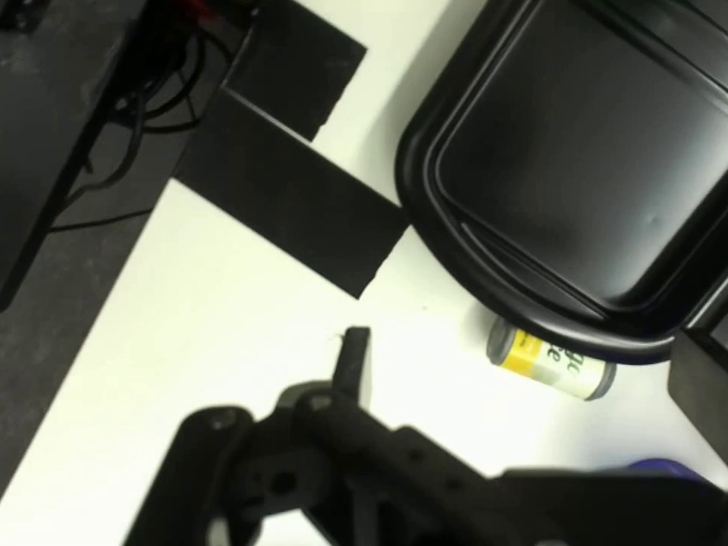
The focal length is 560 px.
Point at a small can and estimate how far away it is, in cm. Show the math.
Location: (535, 359)
Opposite edges: (489, 337), (609, 386)
Size in the image = sqrt((609 - 489)**2 + (386 - 337)**2) = 130 px
Real size ~ 5.6 cm
Distance from the camera = focal length * real size / size in the image = 560 * 5.6 / 130 = 24.1 cm
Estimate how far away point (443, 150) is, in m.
0.250
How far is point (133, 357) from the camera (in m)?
0.289
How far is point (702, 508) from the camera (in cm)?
8.8
